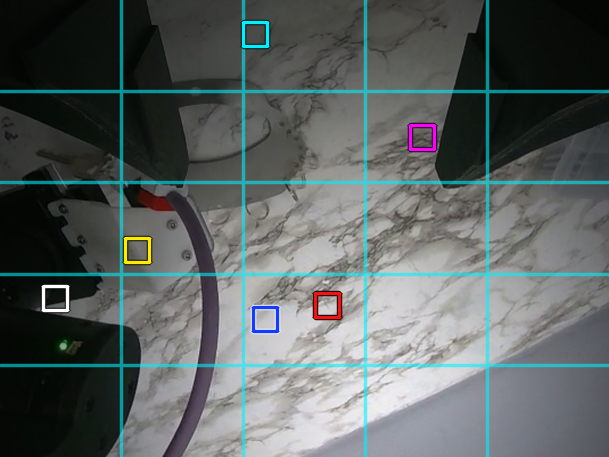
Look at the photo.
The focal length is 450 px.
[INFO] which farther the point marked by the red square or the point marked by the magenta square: point marked by the red square
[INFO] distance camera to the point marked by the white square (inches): 10
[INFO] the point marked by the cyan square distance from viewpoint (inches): 13
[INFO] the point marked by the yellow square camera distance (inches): 9
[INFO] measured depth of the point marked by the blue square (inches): 20
